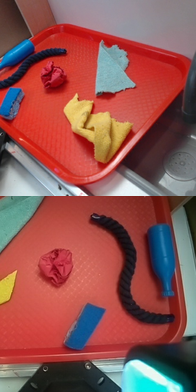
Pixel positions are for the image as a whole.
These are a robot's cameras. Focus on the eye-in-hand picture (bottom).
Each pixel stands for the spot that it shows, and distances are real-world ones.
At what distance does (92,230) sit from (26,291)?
14.5 cm

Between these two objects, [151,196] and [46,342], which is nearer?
[46,342]

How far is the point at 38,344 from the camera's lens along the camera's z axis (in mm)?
279

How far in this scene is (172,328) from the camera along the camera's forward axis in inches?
12.84

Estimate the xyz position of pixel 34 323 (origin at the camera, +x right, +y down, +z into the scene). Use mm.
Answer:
(-93, 44, 281)

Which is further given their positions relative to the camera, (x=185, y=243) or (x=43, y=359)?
(x=185, y=243)

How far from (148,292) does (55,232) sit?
0.18 metres

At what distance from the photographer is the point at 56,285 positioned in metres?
0.29

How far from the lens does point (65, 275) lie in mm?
268

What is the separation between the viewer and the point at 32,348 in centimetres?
27.5

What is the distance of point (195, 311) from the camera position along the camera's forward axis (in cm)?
35.1

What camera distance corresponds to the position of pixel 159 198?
0.35 metres

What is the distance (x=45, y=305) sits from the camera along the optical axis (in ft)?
0.95

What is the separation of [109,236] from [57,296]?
0.13m

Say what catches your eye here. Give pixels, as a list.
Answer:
- blue rope (127, 267)

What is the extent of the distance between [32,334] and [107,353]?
114 millimetres

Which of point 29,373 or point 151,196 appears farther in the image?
point 151,196

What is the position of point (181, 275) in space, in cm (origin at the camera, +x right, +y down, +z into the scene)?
(12.8, -2.9, 32.7)
